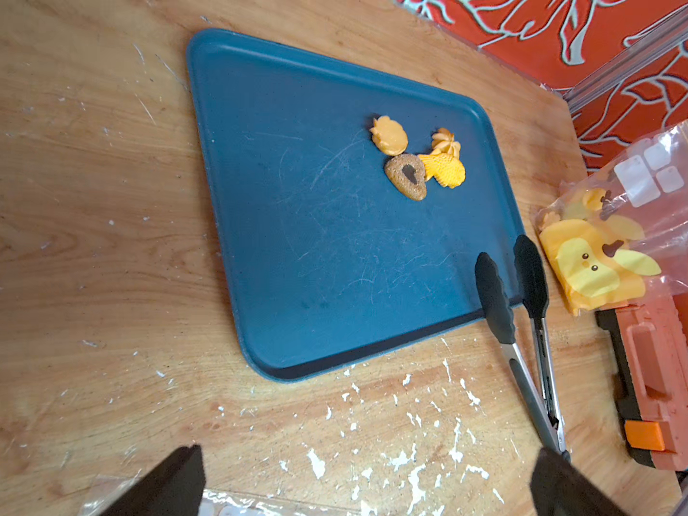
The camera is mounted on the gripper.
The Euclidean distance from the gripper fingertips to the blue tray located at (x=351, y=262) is 8 inches.
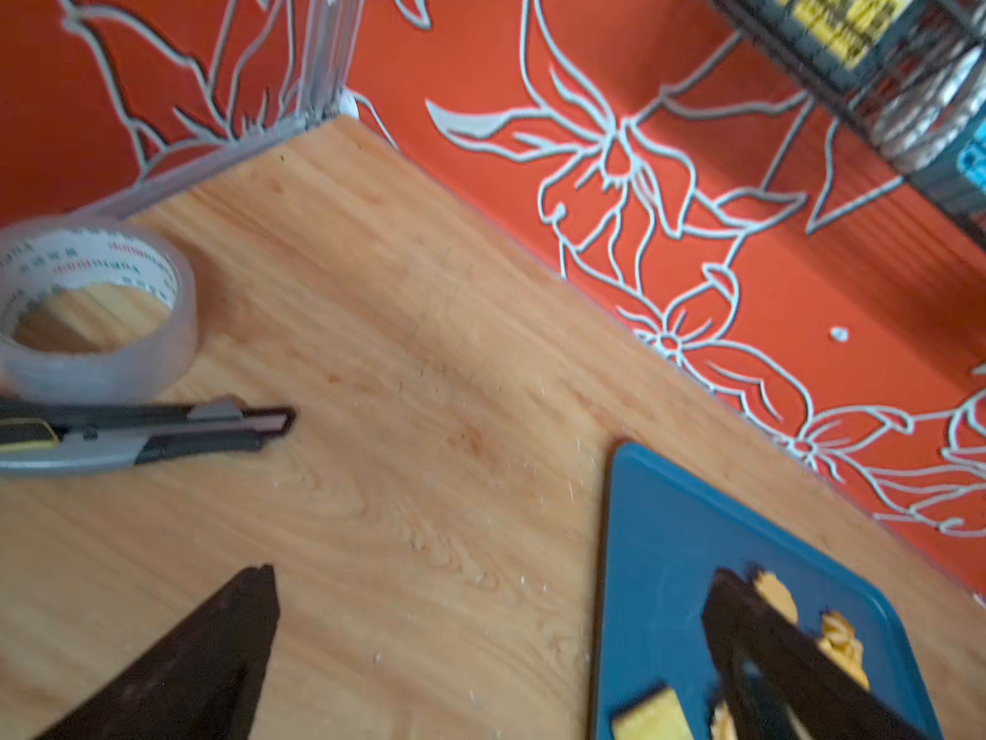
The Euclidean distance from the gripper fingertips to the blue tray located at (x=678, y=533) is 13 inches.
